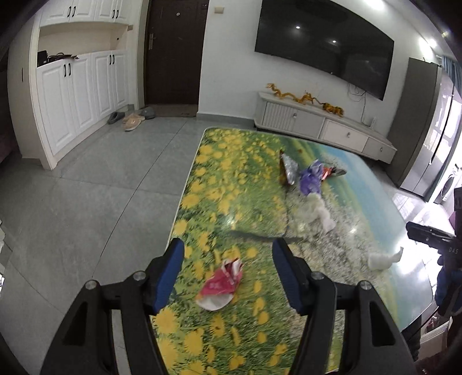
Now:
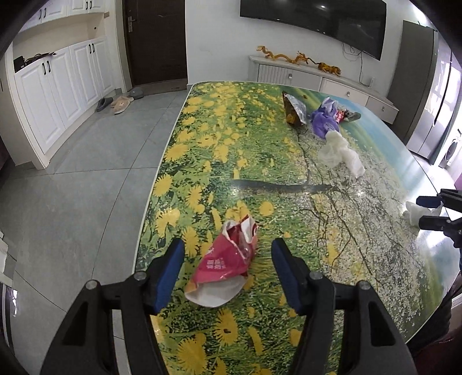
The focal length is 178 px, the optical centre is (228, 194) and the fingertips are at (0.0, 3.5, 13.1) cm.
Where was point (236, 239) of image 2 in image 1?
[229, 271]
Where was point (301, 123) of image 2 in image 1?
[289, 184]
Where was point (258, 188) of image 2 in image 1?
[247, 237]
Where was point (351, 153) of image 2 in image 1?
[324, 212]
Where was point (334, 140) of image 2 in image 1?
[313, 201]
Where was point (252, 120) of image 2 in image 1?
[251, 177]
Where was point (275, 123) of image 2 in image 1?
[269, 181]
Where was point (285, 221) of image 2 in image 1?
[263, 263]
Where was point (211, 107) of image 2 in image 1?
[219, 159]
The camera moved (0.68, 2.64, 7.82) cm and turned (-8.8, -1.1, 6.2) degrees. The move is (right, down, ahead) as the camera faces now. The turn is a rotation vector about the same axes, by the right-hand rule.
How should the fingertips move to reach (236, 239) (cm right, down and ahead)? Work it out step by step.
Match in image 1: (229, 271)
Lens distortion: small
Without the rotation = (229, 271) rotated by (8.8, 1.1, -6.2) degrees = (239, 240)
Shift in x = 239 − 236 = 3 px, too small to triangulate
Estimated depth ≈ 11.2 cm
Right of the camera = (x − centre x) × depth ÷ focal length = (236 − 228) × 11.2 ÷ 178 = 0.5 cm
Down from the camera = (y − centre y) × depth ÷ focal length = (239 − 194) × 11.2 ÷ 178 = 2.8 cm
From the fingertips = (right, down, depth) − fingertips = (0.5, 2.8, 11.2) − (0.0, 3.5, 13.1) = (0.5, -0.7, -1.9) cm
If I closed now, would that point be between the fingertips? maybe
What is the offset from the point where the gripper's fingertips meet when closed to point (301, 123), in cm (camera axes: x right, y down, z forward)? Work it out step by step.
Match in image 1: (289, 184)
Lens distortion: too large to triangulate
Estimated depth ≈ 23.6 cm
Right of the camera ≈ 10.9 cm
Down from the camera ≈ -10.8 cm
From the fingertips = (right, down, depth) − fingertips = (10.9, -10.8, 23.6) − (0.0, 3.5, 13.1) = (10.9, -14.3, 10.5) cm
If I closed now, would that point be between the fingertips? no
